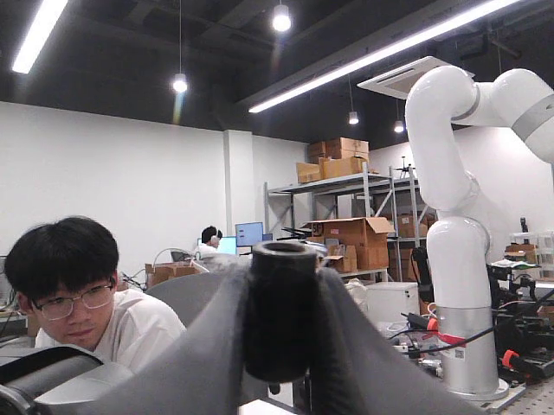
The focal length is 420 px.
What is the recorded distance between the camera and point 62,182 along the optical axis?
355.0cm

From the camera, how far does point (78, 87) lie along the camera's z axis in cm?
383.8

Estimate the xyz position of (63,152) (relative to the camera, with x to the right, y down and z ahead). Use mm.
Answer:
(-1835, -295, 3615)

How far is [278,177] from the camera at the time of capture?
16.600ft

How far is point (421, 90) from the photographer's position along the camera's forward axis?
77.5 cm

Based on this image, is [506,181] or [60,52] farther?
[506,181]

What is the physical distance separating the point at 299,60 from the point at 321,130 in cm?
155.3

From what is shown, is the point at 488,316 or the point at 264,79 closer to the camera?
the point at 488,316

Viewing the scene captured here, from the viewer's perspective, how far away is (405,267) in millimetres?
4328

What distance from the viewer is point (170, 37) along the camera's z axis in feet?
13.148

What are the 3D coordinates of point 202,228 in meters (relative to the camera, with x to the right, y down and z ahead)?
(-0.782, 0.417, 4.253)

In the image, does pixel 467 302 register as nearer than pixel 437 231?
Yes

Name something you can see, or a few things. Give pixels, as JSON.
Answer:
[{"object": "black cylindrical sleeve", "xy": [279, 320]}]

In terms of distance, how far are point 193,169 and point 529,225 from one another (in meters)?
3.511

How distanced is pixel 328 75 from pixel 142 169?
1.937 metres

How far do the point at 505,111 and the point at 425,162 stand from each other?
6.55 inches

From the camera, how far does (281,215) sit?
195.13 inches

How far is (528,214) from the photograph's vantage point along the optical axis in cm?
441.2
